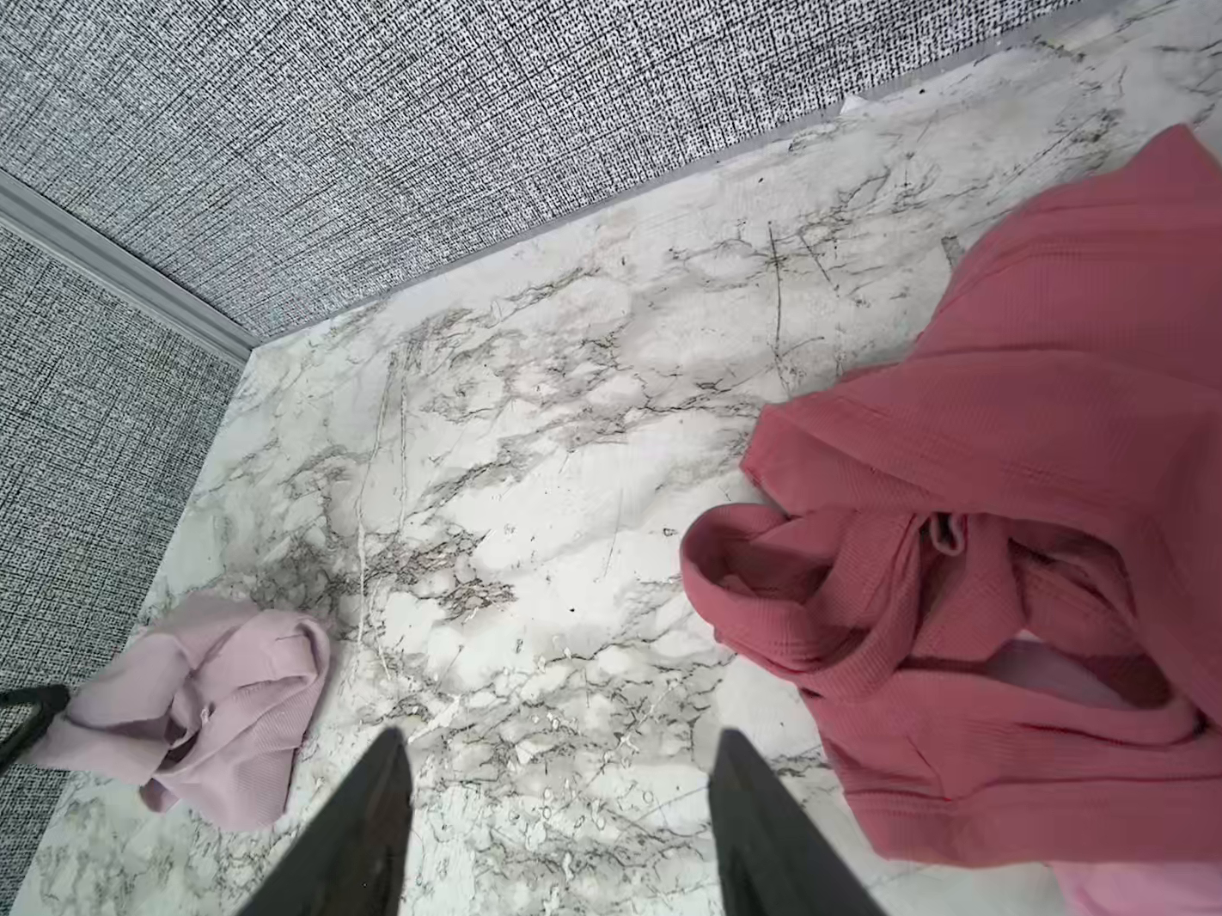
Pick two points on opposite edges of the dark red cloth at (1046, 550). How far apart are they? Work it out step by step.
Real span ≈ 21.2 cm
Edge pixels: (1046, 192), (1046, 858)
Apparent span = 858 - 192 = 666 px
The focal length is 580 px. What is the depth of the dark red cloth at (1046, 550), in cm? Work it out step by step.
Distance from the camera = focal length · real span / apparent span = 580 · 21.2 / 666 = 18.5 cm
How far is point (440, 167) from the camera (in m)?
0.548
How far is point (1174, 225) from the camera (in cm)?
19.0
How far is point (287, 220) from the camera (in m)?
0.641
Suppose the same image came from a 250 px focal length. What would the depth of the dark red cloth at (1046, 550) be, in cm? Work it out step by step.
Distance from the camera = focal length · real span / apparent span = 250 · 21.2 / 666 = 8.0 cm
